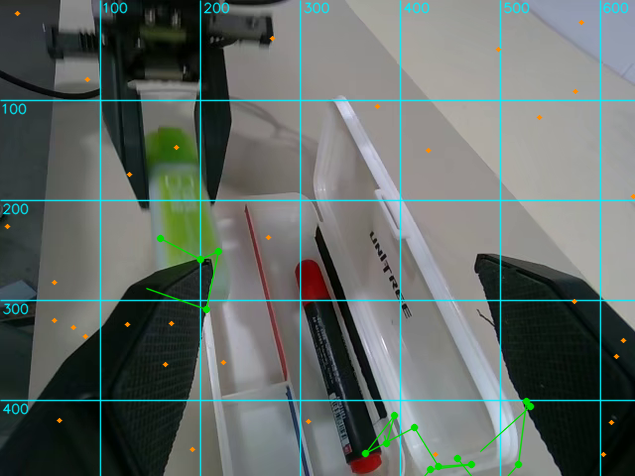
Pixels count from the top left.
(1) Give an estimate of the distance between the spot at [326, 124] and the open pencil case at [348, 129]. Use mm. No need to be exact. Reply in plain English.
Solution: Straight-line distance, the spot at [326, 124] to the open pencil case at [348, 129]: 35 mm.
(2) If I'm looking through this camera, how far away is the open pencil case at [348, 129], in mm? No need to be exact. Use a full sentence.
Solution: The open pencil case at [348, 129] appears at a camera distance of 206 mm.
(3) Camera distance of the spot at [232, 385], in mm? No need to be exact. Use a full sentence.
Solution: The depth of the spot at [232, 385] is 225 mm.
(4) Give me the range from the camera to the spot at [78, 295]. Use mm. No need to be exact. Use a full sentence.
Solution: The distance between the lens and the spot at [78, 295] is 235 mm.
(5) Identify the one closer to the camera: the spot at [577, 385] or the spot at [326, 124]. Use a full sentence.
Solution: Weighing the spot at [577, 385] against the spot at [326, 124] for camera distance, the nearer is the spot at [577, 385].
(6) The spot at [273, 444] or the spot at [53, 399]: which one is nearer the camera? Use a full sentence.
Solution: From the camera's viewpoint, the closer of the spot at [273, 444] and the spot at [53, 399] is the spot at [53, 399].
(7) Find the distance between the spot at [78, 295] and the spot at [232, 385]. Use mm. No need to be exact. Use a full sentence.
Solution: The distance of the spot at [78, 295] from the spot at [232, 385] is about 109 mm.
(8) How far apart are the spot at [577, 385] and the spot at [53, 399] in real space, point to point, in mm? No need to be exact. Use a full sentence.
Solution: The estimated distance from the spot at [53, 399] to the spot at [577, 385] is 82 mm.
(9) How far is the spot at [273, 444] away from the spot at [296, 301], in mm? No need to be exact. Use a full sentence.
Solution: The actual distance between the spot at [273, 444] and the spot at [296, 301] is close to 87 mm.
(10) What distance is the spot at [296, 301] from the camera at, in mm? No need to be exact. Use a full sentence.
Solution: The distance from the camera to the spot at [296, 301] is 260 mm.
